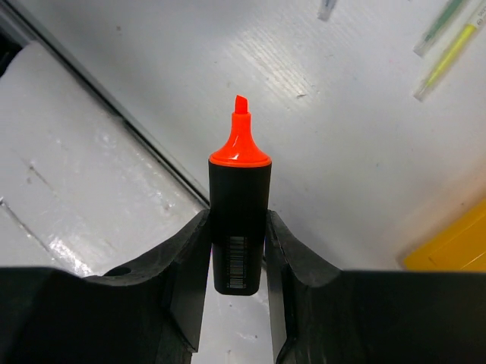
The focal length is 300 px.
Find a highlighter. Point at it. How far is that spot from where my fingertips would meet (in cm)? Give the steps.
Where the fingertips would meet: at (237, 218), depth ≈ 14.9 cm
Highlighter: at (240, 168), depth ≈ 12.3 cm
Ahead = object depth - fingertip depth = 12.3 - 14.9 = -2.6 cm
Right of the fingertips ≈ 0.2 cm
Down from the fingertips ≈ -2.4 cm
Straight-line distance = sqrt(ahead^2 + right^2 + down^2) = sqrt((-2.6)^2 + 0.2^2 + (-2.4)^2) = 3.5 cm
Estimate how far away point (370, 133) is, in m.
0.224
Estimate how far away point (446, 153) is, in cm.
21.7
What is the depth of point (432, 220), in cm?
22.5
